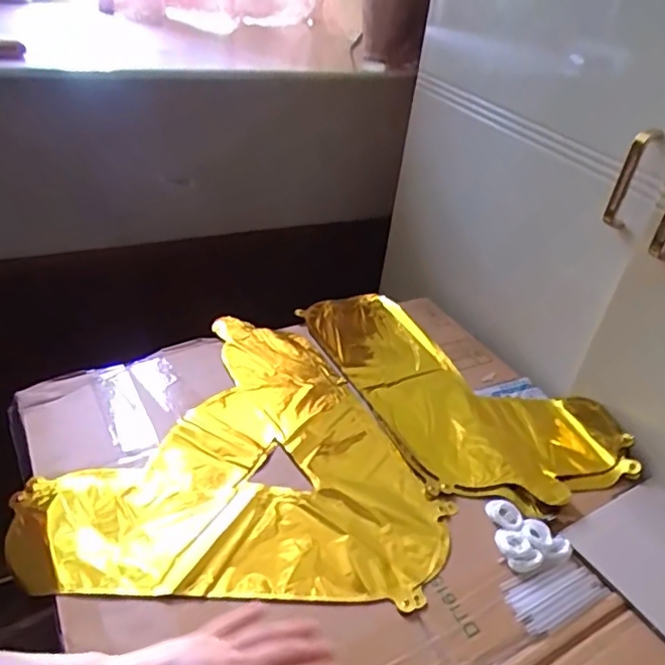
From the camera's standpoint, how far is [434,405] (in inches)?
26.24

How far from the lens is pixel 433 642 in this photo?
44.9 centimetres

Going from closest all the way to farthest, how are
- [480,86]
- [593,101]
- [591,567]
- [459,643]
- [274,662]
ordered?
[274,662] → [459,643] → [591,567] → [480,86] → [593,101]

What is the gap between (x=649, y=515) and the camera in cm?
58.1

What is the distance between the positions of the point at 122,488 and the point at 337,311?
39.4 centimetres

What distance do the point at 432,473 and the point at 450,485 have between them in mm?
22

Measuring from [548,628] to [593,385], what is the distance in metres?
0.286

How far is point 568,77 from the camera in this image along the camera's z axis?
1290 millimetres

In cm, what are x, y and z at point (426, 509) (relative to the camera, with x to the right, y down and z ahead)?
(9.1, 17.1, 55.2)

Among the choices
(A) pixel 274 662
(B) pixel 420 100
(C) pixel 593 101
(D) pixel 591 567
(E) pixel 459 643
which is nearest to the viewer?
(A) pixel 274 662

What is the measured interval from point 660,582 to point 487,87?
2.983ft

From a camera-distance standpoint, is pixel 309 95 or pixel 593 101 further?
pixel 593 101

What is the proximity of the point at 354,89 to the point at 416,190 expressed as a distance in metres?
0.233

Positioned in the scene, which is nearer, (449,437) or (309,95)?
(449,437)

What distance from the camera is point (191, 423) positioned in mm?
602

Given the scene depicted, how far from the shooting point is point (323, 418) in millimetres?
628

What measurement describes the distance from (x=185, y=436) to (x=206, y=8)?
1242 millimetres

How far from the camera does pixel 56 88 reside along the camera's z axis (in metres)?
0.785

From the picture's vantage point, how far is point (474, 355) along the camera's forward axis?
0.785 m

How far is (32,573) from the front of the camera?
47.7 cm

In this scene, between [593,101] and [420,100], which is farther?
[593,101]

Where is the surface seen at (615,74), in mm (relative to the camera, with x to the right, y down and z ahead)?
(643, -588, 1299)

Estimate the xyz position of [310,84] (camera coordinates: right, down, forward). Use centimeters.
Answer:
(-3.9, -44.6, 102.6)
